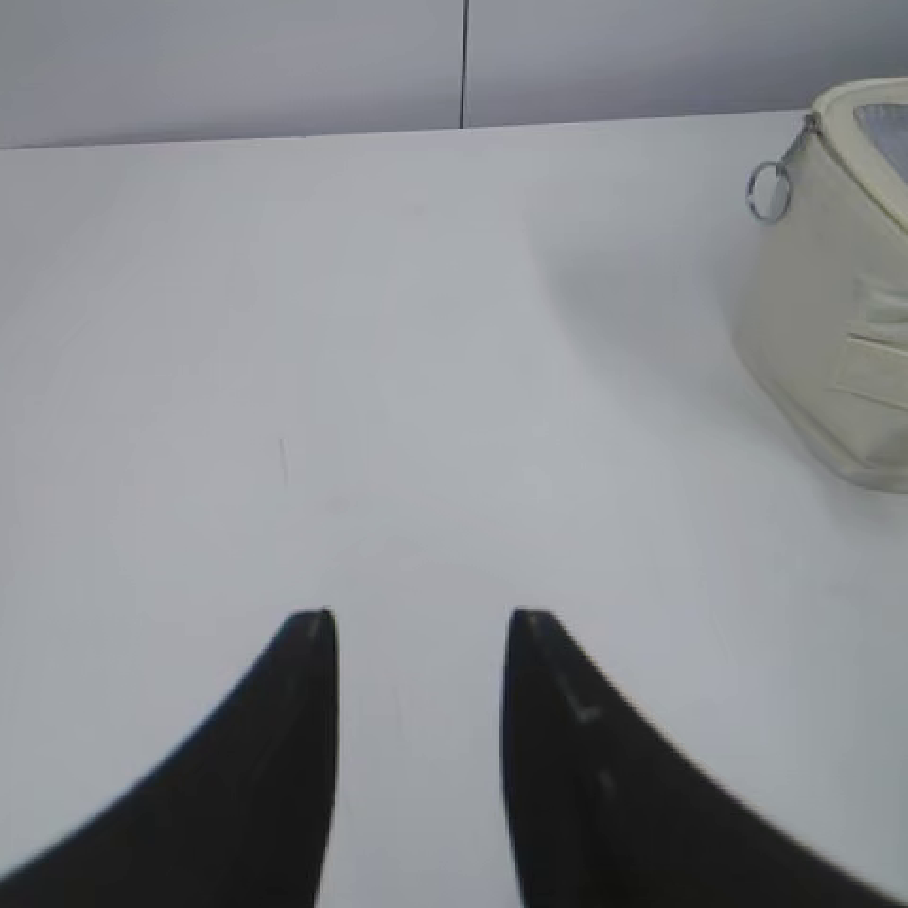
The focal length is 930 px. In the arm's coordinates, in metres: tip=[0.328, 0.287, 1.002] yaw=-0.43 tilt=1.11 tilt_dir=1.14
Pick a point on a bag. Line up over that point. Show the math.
Bag: at (890, 322)
Spot straight below the gripper: below the image
Gap right in the image ≈ 0.203 m
Gap up in the image ≈ 0.243 m
Image right, in the arm's axes = (cos(yaw), sin(yaw)) = (cos(-0.43), sin(-0.43)) = (0.909, -0.417)
Image up, in the arm's axes = (-sin(yaw), cos(yaw)) = (0.417, 0.909)
Move = gap right × image right + gap up × image up = 0.203 × (0.909, -0.417) + 0.243 × (0.417, 0.909) = (0.286, 0.136) m
Goal = tip + move = (0.328, 0.287) + (0.286, 0.136) = (0.614, 0.423) m
Length of the move = √(0.286² + 0.136²) = 0.317 m
Lined up already (within 0.02 m)? 0.317 ≥ 0.02, so no
